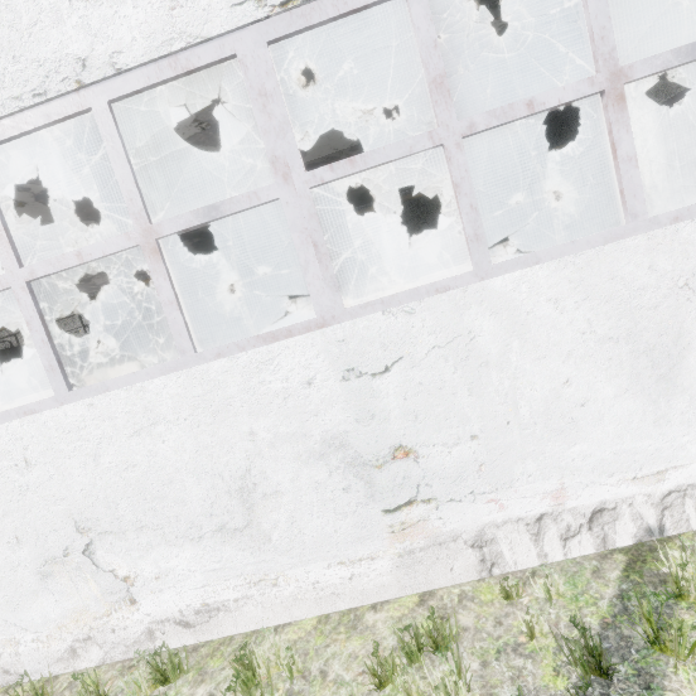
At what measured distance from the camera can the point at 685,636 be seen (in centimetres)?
267

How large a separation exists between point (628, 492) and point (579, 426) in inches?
30.5

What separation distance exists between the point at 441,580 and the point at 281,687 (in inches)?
65.6

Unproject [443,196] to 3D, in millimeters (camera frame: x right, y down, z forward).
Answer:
(4774, -7708, 20809)

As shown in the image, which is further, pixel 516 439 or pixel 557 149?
pixel 557 149

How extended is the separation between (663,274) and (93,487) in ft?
17.8

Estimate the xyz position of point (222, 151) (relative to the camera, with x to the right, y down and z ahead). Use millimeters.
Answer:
(-3031, -4699, 9610)

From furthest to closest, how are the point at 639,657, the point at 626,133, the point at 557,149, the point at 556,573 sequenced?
the point at 557,149 > the point at 556,573 > the point at 626,133 > the point at 639,657

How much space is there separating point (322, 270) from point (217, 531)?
2679 mm

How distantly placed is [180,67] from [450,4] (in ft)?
19.1

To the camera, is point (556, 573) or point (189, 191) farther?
point (189, 191)

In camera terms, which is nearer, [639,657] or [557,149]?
[639,657]

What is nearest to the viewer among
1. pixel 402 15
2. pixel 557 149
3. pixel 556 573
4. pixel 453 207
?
pixel 556 573

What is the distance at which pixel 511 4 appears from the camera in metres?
6.65

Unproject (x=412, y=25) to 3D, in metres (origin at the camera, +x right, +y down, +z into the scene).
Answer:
(0.51, -2.58, 3.29)

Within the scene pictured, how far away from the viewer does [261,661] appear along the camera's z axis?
10.8 feet

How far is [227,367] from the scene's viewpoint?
11.8 feet

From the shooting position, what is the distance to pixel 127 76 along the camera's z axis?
10.9ft

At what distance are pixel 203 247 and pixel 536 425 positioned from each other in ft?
61.4

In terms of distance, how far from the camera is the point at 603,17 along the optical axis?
3.23 metres

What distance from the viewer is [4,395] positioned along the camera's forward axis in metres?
10.4

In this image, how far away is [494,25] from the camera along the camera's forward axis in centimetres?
799

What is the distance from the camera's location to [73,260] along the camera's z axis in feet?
11.6
